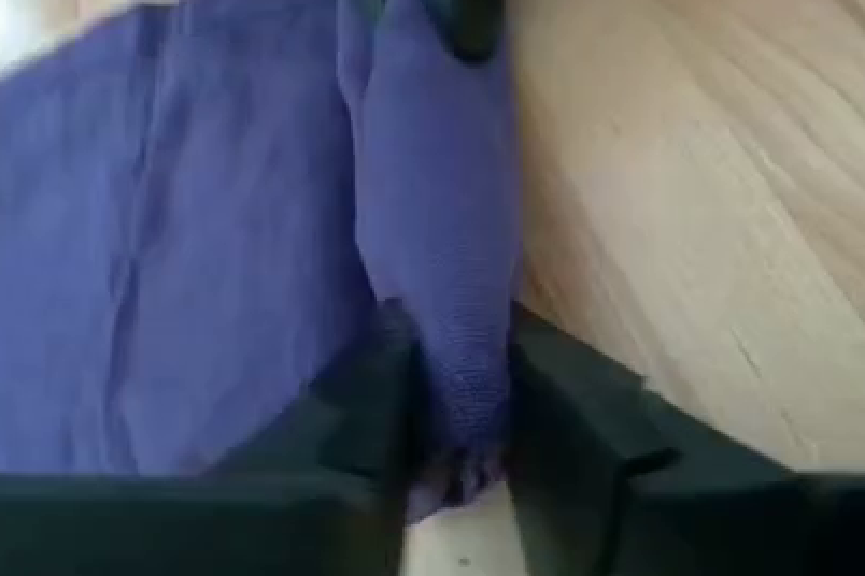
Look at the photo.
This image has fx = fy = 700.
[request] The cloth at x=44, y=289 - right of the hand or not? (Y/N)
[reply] N.
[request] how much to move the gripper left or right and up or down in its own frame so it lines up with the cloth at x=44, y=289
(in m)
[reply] Shift 0.102 metres left and 0.024 metres down.
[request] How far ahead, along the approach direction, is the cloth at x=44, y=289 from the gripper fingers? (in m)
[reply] 0.069 metres in the pointing direction.
